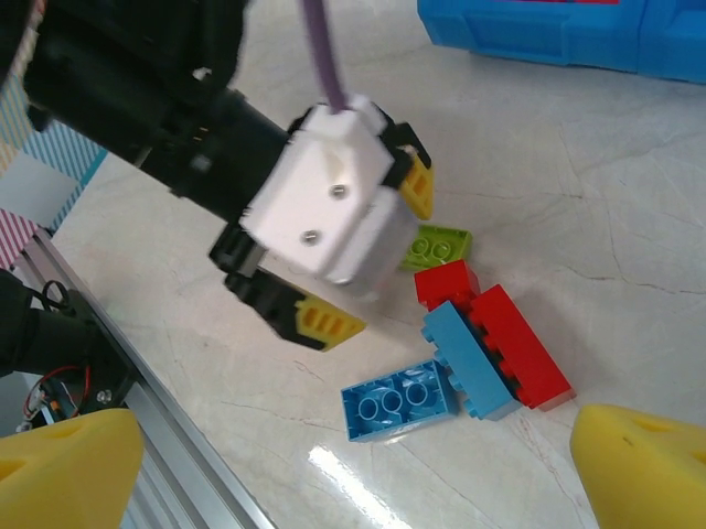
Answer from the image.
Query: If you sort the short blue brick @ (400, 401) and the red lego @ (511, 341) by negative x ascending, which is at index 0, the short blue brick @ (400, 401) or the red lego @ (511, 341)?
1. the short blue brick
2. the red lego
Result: 2
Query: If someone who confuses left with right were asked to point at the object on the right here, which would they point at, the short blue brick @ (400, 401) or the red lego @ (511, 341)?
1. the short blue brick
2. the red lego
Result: 1
